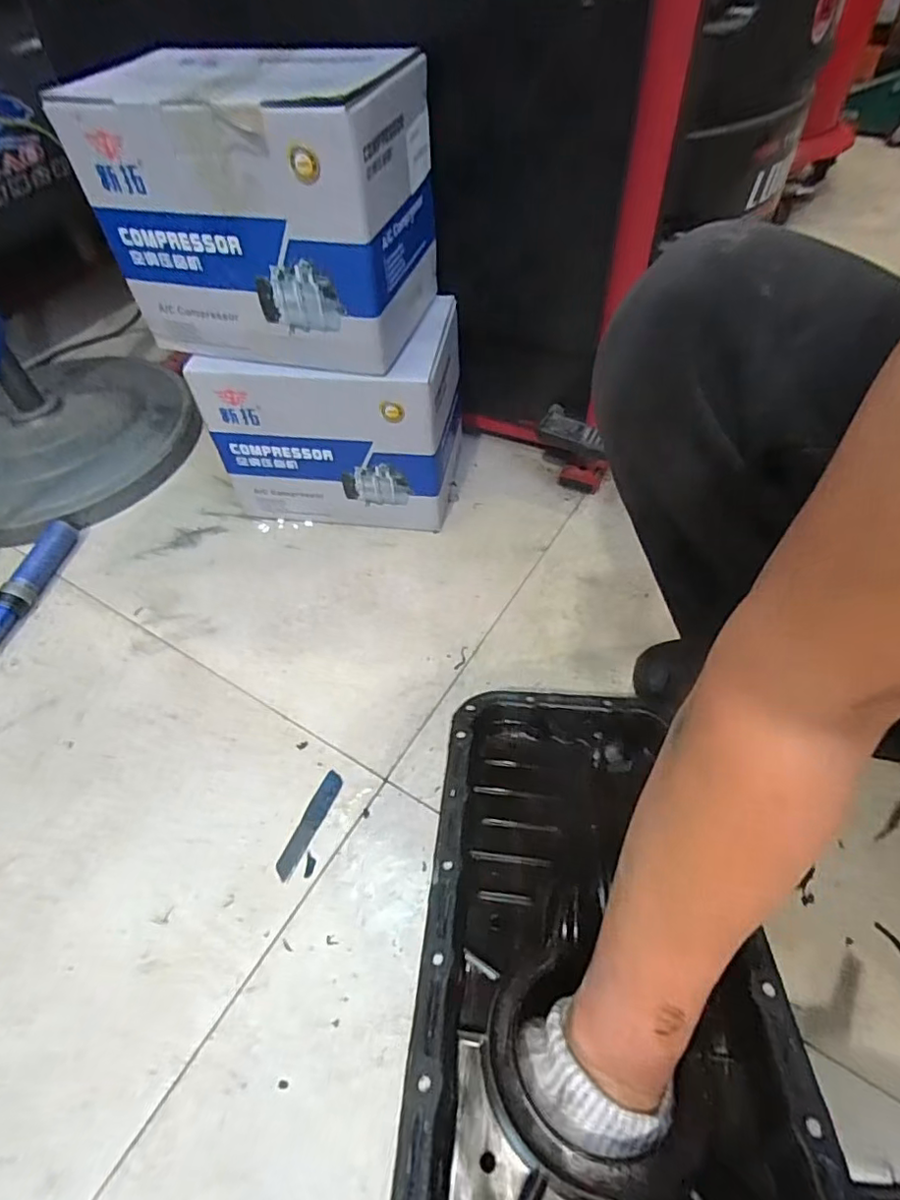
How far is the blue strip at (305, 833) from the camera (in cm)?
53.0
